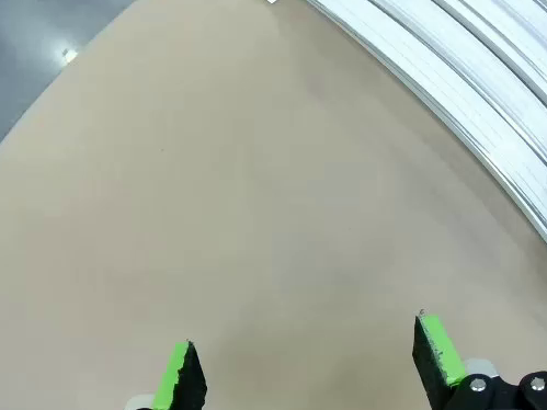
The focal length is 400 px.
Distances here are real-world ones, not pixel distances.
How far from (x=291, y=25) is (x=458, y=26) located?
0.402 ft

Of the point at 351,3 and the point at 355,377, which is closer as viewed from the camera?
the point at 355,377

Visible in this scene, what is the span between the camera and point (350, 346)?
0.766ft

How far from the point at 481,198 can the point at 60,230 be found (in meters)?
0.31

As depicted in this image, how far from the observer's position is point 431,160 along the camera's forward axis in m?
0.24

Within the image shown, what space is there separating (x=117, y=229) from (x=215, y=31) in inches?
6.58

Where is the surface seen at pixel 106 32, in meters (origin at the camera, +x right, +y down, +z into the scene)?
(-0.146, -0.154, 0.308)

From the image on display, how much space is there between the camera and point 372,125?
251 millimetres

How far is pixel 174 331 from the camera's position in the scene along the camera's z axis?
257 mm

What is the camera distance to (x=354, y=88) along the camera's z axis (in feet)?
0.84

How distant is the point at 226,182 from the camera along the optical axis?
10.41 inches

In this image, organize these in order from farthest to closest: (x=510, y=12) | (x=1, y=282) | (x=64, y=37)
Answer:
(x=64, y=37)
(x=1, y=282)
(x=510, y=12)

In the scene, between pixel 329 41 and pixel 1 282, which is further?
pixel 1 282

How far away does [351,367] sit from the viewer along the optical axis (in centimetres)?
23.1

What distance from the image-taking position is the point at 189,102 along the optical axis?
0.28 meters

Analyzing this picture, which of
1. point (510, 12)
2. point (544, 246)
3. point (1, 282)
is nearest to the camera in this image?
point (544, 246)

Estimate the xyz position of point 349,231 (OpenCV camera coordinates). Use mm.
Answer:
(47, 17, 244)

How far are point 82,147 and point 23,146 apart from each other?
7.5 cm

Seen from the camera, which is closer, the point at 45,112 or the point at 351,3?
the point at 351,3

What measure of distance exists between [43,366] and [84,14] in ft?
5.52

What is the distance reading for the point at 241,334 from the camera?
0.25 metres

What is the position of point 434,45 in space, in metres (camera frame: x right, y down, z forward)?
(0.111, -0.111, 0.245)

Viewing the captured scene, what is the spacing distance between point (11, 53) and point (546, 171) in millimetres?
2119
